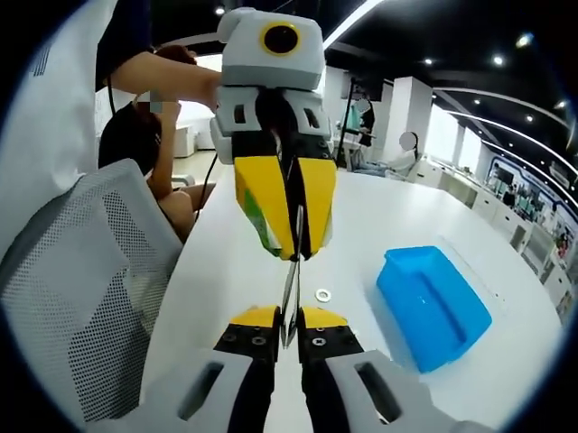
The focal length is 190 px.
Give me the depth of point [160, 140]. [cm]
48.6
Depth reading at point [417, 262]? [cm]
24.8
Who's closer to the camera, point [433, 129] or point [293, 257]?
point [293, 257]
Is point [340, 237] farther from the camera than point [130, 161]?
yep
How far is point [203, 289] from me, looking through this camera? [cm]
20.3
